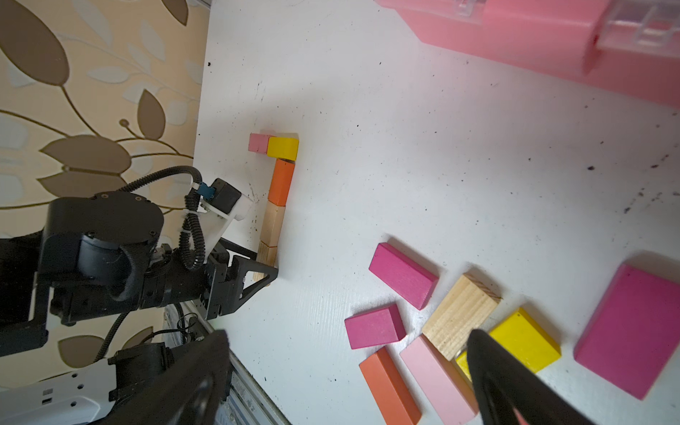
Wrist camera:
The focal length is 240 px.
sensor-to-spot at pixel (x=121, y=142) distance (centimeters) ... 60.2
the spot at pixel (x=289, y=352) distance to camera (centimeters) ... 33.2
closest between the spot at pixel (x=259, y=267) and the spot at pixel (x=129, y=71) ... spot at pixel (x=259, y=267)
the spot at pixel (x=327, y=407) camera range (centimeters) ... 28.3
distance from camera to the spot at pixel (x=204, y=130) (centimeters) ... 58.5
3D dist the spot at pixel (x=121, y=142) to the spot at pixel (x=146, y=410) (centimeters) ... 75.9
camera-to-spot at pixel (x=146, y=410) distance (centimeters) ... 6.2
